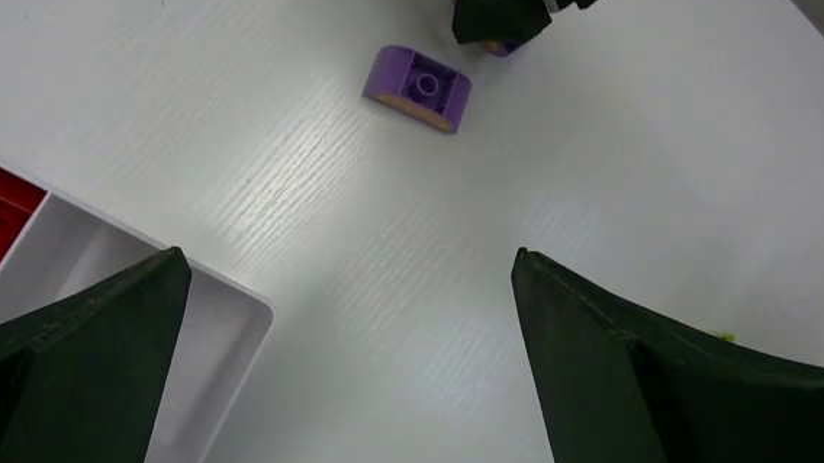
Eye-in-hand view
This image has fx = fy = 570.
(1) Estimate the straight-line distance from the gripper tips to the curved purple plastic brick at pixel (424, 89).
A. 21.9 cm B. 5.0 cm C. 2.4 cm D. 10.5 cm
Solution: A. 21.9 cm
